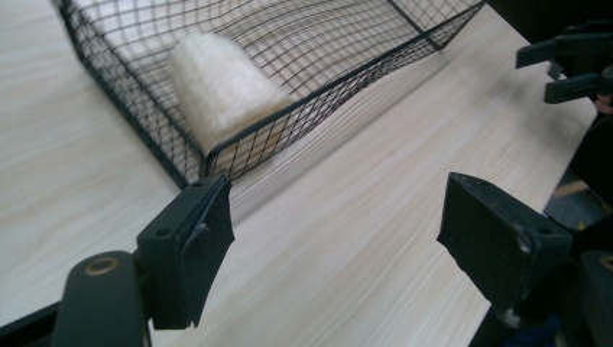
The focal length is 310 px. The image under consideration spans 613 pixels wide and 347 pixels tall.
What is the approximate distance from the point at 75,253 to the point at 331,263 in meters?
0.163

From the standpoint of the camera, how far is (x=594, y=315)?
0.174 feet

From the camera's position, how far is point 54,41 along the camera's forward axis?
0.766ft

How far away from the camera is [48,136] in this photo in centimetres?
20.4

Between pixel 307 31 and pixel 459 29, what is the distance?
0.192 meters

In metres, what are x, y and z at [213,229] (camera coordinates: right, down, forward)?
(-0.025, 0.015, 0.084)

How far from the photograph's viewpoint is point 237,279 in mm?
207

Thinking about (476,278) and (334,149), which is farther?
(334,149)

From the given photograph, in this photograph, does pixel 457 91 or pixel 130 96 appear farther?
pixel 457 91

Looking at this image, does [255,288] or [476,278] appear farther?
[255,288]

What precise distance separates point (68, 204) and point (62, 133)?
0.051m

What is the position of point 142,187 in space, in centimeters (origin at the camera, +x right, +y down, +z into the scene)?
(-11.1, 0.9, 21.0)

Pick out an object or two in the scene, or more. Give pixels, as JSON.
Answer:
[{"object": "mesh", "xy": [217, 87]}]

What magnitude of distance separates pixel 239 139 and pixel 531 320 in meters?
0.132

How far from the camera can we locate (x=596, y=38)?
334mm

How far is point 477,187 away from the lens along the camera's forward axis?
8.6 centimetres

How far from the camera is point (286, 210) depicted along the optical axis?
0.787 ft

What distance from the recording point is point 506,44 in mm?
482
